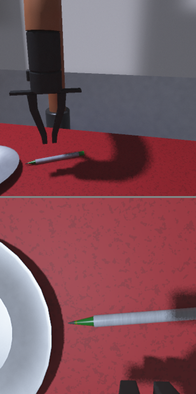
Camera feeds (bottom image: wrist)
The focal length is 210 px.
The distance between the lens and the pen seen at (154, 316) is 176 mm.
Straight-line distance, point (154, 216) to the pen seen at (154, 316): 87 mm.
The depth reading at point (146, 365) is 187 mm.
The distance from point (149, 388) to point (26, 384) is 108 mm.
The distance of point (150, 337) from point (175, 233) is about 96 mm.
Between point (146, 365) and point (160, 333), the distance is 32 mm.
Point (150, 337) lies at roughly 187 mm from the camera.
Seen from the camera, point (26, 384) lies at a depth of 176 mm.
